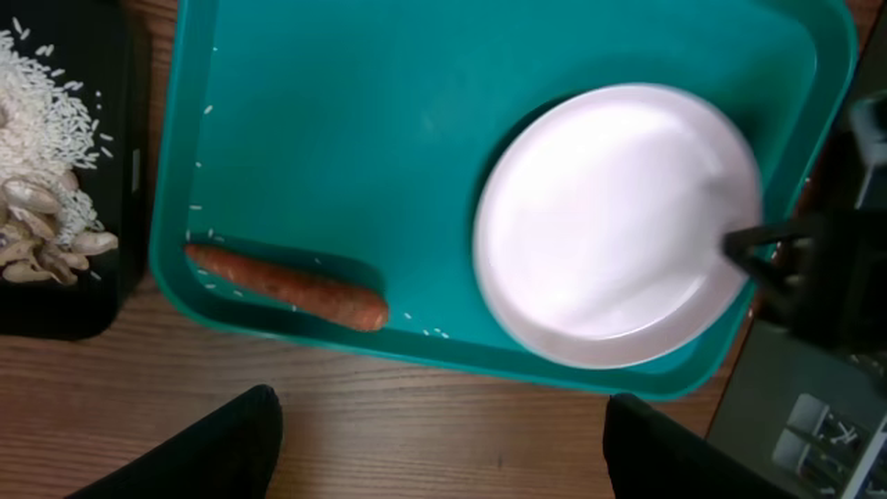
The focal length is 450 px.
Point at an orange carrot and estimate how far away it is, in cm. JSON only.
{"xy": [340, 302], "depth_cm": 27.5}
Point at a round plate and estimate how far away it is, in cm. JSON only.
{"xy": [624, 185], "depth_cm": 30.4}
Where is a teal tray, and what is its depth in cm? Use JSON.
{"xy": [374, 96], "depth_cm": 26.8}
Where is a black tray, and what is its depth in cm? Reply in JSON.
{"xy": [100, 39], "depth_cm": 23.7}
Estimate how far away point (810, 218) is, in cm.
23.7
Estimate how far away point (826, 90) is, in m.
0.312
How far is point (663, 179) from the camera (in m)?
0.306
